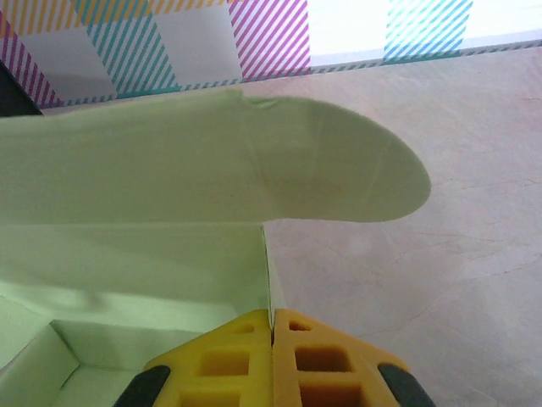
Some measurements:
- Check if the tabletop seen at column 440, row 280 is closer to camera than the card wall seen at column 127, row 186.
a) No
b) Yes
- a)
